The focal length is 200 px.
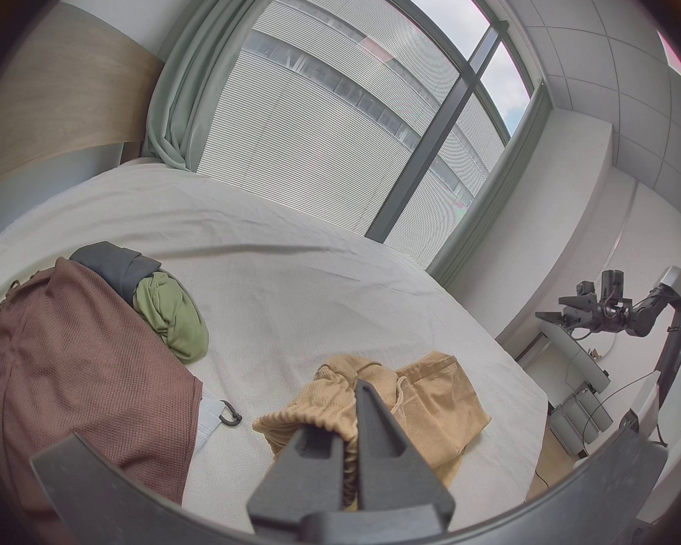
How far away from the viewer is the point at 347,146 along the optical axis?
3.715ft

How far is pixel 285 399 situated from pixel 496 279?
2163 mm

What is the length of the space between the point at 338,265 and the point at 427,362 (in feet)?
1.562

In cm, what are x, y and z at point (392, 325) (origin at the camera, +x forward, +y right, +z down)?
(52.0, 14.1, 14.4)

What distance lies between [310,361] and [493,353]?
2.908 ft

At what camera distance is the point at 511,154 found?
1.339 m

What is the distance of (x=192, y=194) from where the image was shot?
0.594 meters

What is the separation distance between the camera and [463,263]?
1.899 meters

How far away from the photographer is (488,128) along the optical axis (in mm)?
1296

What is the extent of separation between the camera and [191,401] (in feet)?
0.499

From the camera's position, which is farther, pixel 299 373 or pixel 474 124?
pixel 474 124

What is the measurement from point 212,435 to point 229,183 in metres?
1.187

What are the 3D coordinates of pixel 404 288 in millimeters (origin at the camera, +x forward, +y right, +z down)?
(854, 285, 70)

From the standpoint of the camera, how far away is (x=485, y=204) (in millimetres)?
1567

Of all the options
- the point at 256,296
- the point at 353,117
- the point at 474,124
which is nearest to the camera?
the point at 256,296

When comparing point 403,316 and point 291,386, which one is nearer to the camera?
point 291,386

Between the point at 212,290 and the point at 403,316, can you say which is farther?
the point at 403,316

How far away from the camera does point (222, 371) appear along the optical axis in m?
0.215

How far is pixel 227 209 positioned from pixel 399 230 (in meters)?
1.283

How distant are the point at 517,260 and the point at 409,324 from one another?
5.874ft

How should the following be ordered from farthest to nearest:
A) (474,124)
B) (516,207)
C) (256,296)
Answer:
(516,207), (474,124), (256,296)

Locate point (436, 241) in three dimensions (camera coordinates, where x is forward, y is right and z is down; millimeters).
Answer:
(1772, 912, -303)

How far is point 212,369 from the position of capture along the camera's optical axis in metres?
0.211
